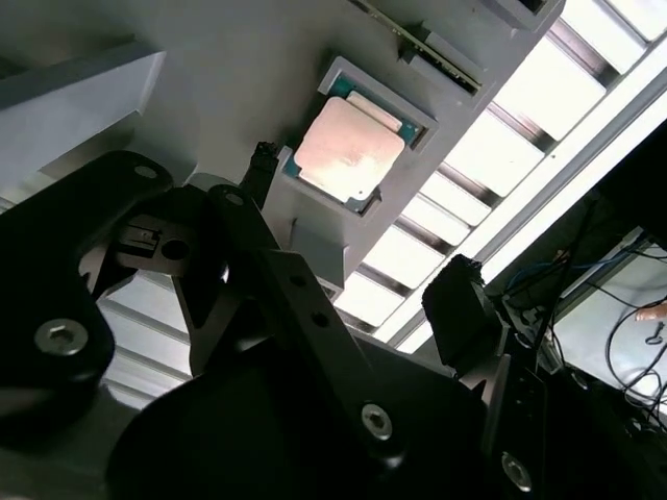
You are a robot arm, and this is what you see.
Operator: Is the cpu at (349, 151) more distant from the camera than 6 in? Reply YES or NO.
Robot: YES
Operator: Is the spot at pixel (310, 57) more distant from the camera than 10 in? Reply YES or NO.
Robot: NO
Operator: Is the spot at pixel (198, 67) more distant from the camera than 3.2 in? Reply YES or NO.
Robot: YES
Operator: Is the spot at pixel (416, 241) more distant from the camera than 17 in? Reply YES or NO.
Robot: NO
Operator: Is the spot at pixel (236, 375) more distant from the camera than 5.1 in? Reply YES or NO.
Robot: NO
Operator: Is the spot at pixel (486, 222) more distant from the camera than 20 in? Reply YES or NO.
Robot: NO
